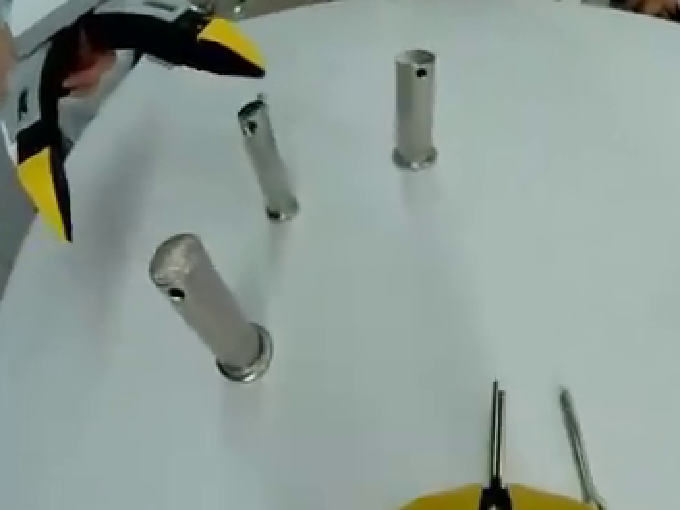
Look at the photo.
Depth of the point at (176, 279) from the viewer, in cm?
Somewhere near 11.5cm.
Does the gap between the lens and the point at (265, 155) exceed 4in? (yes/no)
Yes
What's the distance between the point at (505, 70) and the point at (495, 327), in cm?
Roughly 23.9cm in a straight line.
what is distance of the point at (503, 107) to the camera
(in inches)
Roughly 10.1in from the viewpoint.
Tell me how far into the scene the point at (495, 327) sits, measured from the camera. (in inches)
Roughly 6.1in.
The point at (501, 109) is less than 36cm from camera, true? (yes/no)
Yes
